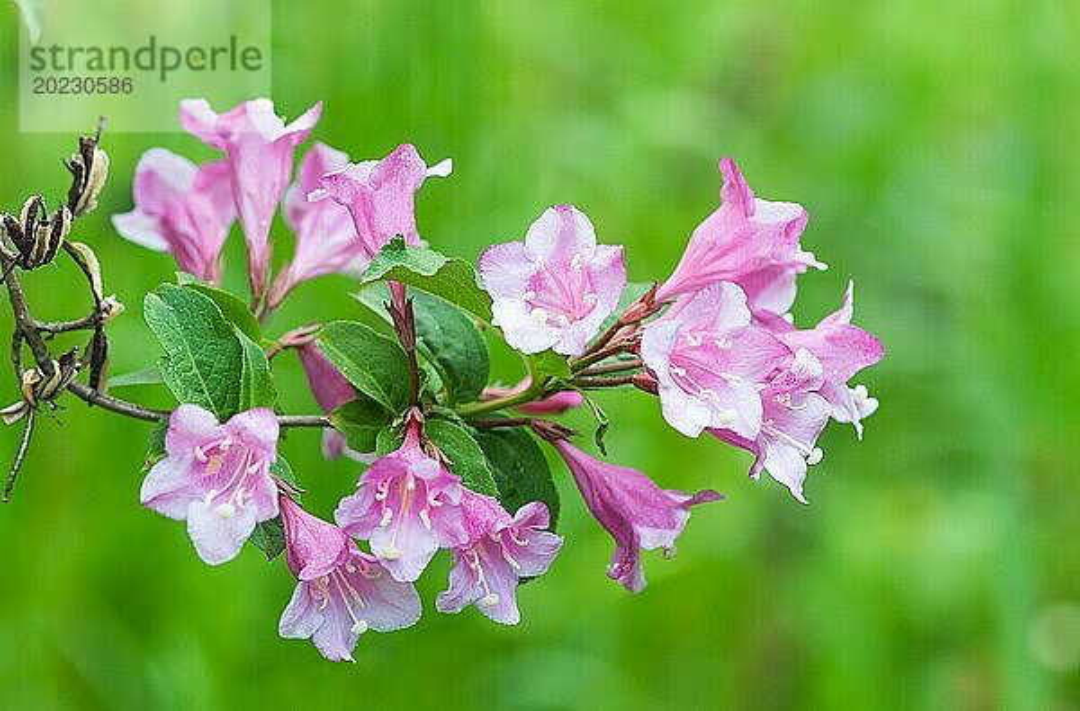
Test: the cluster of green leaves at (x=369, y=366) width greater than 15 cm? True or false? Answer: False
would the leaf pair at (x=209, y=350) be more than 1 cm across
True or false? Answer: True
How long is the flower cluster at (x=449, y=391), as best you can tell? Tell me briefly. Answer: It measures roughly 12 cm.
